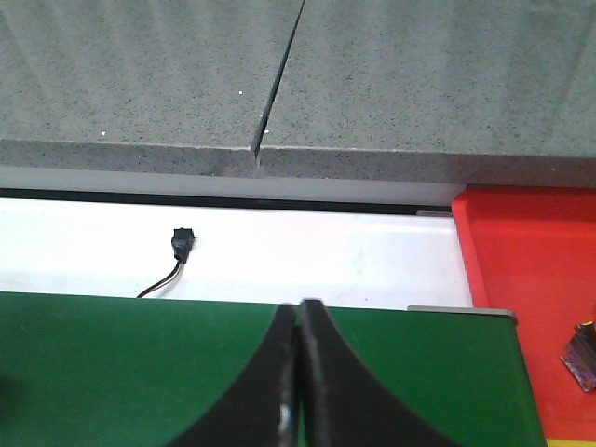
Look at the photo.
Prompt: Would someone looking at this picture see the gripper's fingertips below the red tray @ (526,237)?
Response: Yes.

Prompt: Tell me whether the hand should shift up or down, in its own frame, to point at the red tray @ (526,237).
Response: Down.

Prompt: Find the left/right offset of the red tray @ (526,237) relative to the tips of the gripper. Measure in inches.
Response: 9.3in right.

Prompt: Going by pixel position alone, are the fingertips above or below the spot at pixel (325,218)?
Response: Below.

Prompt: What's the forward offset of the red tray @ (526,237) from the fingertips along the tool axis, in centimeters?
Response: 34.9cm.

